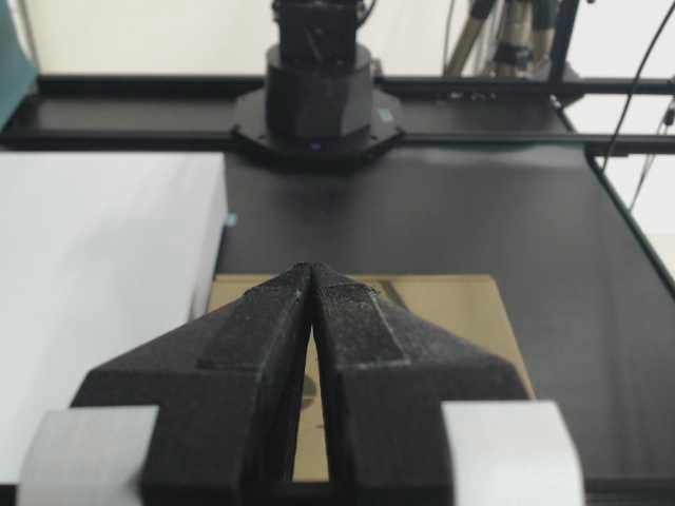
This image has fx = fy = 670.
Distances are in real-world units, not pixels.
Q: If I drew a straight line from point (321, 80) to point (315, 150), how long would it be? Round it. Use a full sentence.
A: The vector from point (321, 80) to point (315, 150) has a length of 0.07 metres.
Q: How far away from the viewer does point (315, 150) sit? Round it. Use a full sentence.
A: From the lens, point (315, 150) is about 0.65 metres away.
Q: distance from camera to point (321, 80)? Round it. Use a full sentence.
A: The camera is separated from point (321, 80) by 0.61 metres.
